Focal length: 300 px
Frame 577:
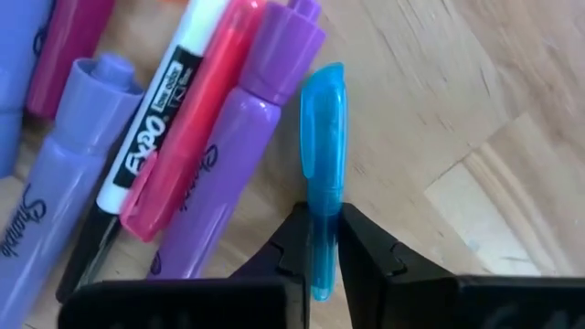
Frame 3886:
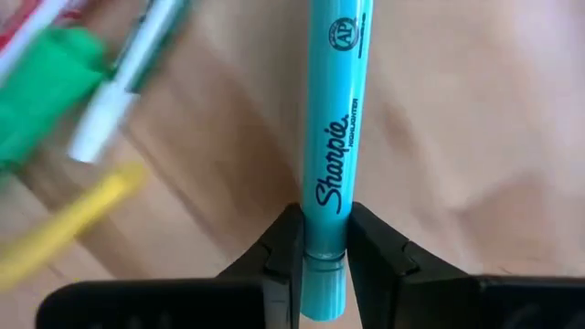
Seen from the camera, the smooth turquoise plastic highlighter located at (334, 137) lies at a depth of 0.085 m.
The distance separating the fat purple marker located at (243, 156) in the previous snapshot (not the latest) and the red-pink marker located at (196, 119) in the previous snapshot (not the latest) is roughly 0.018 m.
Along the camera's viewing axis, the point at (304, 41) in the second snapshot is 0.101 m out.
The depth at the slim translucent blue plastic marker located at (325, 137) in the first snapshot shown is 0.088 m.
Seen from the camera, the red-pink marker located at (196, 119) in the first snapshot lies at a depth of 0.084 m.
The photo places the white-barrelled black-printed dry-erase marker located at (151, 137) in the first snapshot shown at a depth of 0.086 m.
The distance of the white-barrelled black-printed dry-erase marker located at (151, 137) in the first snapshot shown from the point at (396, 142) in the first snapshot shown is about 0.078 m.
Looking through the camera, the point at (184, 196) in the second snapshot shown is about 0.114 m away.
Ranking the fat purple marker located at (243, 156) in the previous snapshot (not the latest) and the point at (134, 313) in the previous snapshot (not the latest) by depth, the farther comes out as the fat purple marker located at (243, 156) in the previous snapshot (not the latest).
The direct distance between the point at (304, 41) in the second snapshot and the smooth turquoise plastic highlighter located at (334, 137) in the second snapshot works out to 0.038 m.
